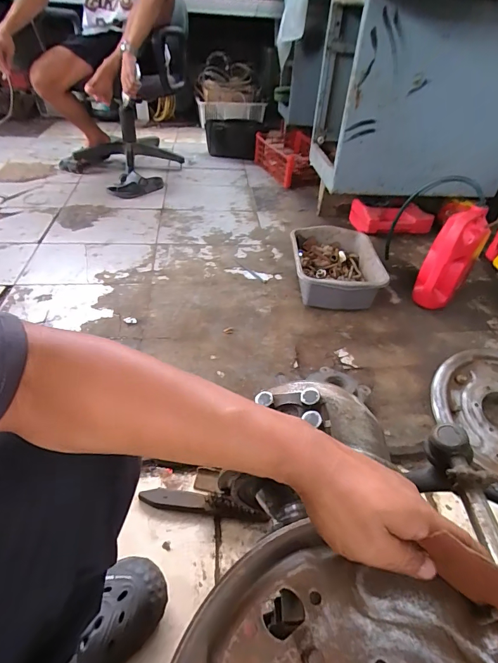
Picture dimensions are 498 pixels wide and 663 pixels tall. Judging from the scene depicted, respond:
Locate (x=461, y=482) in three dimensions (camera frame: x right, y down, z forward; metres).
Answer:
(0.213, 0.151, 0.376)

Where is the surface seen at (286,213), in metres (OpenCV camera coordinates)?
(0.153, -0.478, 1.509)

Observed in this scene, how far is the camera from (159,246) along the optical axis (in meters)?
1.285

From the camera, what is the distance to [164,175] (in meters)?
1.736

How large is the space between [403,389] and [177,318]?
0.605m

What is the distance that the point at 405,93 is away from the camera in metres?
0.988

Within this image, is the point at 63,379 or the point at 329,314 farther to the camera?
the point at 329,314

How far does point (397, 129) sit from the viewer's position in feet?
3.558

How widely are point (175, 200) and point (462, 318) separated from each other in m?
1.148

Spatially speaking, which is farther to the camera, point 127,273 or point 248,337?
point 127,273

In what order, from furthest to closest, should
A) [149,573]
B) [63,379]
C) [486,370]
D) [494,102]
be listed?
[494,102], [486,370], [149,573], [63,379]

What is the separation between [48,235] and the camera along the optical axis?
1.242 meters

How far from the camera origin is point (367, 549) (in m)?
0.239

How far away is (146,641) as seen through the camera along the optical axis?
0.538 m

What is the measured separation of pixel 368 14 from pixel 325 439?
0.970 metres

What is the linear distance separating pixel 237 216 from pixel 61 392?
4.428 feet

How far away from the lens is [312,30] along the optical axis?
127.0cm

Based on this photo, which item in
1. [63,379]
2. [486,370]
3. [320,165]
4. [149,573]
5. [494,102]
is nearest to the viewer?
[63,379]

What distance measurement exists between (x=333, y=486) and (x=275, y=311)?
0.853 m

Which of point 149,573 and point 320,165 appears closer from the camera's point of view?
point 149,573

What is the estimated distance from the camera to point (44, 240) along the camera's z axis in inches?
48.37

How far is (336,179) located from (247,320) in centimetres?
57.8

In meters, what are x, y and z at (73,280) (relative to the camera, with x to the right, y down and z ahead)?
(-0.525, -0.152, 1.117)
